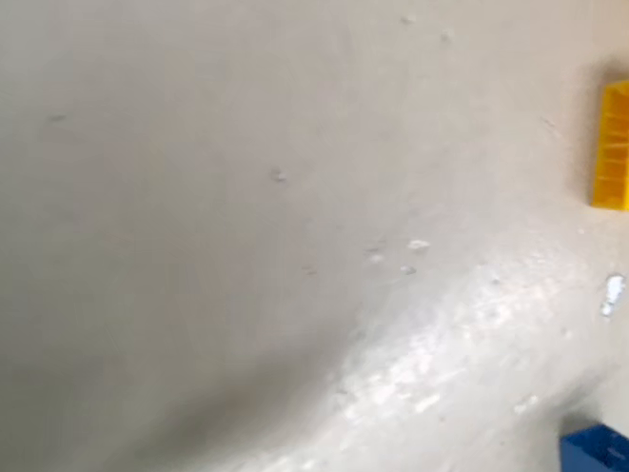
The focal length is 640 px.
Would you say the surface at <436, 381> sits under 10 centimeters away from the camera? No.
Along the viewing direction, how far away is the surface at <383, 18> (cm)? Depth: 15 centimeters.
distance the surface at <96, 52> and the surface at <436, 381>
Report lengths in cm. About 10 centimeters apart.
Estimate the real-world distance between the surface at <399, 119> and the surface at <318, 363>. Report lengths in cm. Approximately 6 centimeters.
How far apart, point to point, are the surface at <383, 18> and the surface at <381, 180> (cm)? It's about 3 centimeters.
Estimate the distance between the camera and the surface at <96, 52>. Report lengths in cm. Its depth is about 14 centimeters.
